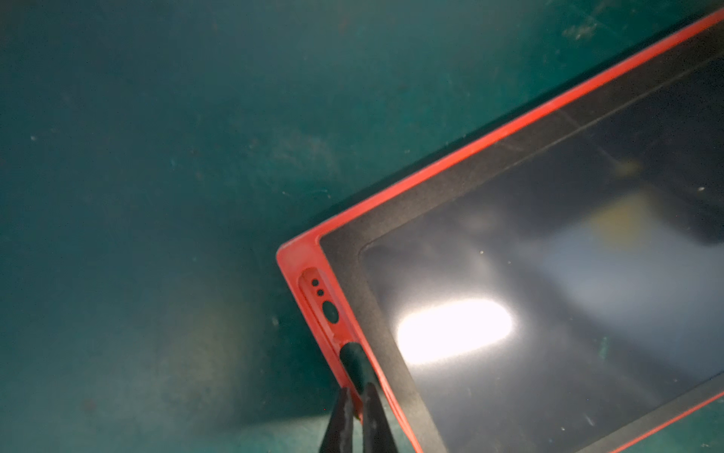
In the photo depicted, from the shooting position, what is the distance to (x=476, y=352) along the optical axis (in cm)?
9.9

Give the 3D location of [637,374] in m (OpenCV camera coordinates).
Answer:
(0.121, 0.054, 0.109)

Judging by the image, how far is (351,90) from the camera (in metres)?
0.079

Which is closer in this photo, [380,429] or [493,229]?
[380,429]

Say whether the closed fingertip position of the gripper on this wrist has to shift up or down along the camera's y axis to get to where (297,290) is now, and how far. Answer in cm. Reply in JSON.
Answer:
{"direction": "up", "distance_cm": 3.4}

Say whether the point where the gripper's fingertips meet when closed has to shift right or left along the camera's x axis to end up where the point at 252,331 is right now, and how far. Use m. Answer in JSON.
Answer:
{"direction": "left", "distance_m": 0.037}

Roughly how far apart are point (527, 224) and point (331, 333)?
7.9cm

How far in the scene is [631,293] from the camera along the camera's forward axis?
0.100m

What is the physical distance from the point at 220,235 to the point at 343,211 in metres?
0.041

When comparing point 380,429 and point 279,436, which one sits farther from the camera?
point 279,436

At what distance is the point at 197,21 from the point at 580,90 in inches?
4.78

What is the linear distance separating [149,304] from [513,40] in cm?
14.4

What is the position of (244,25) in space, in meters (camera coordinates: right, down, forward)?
(-0.033, -0.059, 0.073)

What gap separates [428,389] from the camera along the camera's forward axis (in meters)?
0.100

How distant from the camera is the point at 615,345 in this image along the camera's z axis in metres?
0.104

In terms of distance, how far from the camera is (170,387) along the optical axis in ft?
0.299

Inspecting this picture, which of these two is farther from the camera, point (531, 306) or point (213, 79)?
point (531, 306)

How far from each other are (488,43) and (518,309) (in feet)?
0.286

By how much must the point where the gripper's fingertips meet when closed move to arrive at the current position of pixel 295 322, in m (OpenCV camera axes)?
(-0.023, -0.023, -0.004)

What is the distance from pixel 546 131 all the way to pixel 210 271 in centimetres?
12.1

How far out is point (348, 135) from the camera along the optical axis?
0.081 meters

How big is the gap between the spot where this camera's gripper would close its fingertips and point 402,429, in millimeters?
27

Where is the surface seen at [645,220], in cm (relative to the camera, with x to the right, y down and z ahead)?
(10.8, -0.7, 9.5)

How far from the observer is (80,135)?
0.075 meters

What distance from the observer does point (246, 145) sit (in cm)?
7.9
